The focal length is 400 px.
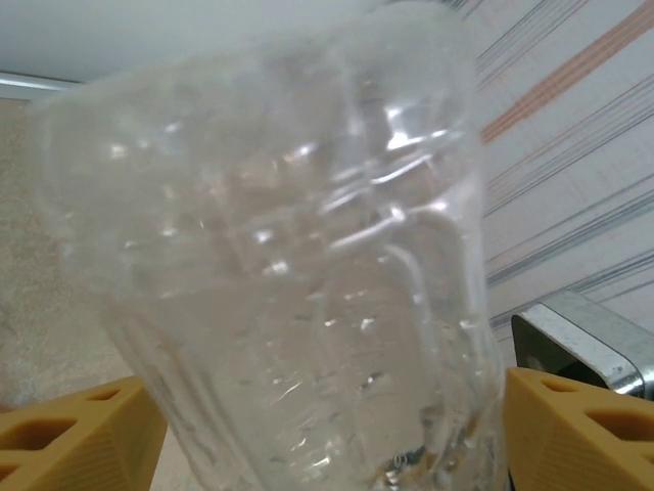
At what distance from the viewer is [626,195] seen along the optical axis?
0.589 metres

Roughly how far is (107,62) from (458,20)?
0.585m

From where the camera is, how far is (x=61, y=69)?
1.839ft

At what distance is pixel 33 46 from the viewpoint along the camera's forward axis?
517 millimetres

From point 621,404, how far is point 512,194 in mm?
686

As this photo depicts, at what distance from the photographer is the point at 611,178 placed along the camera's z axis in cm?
59.7

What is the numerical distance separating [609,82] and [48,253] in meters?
0.767

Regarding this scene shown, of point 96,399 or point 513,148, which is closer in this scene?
point 96,399

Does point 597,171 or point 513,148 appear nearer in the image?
point 597,171

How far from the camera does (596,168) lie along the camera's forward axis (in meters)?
0.607

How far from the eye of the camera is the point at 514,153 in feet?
2.222

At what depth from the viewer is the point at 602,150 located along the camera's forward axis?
1.968 ft

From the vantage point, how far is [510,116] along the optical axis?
67.2 centimetres

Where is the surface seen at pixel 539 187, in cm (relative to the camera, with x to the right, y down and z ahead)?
(36.1, -9.2, 66.1)

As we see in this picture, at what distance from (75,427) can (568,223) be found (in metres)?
0.727

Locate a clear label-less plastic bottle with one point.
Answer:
[307, 257]

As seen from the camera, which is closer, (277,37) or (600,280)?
(600,280)

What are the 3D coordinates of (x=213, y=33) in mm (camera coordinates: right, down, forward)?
(-175, -334, 630)
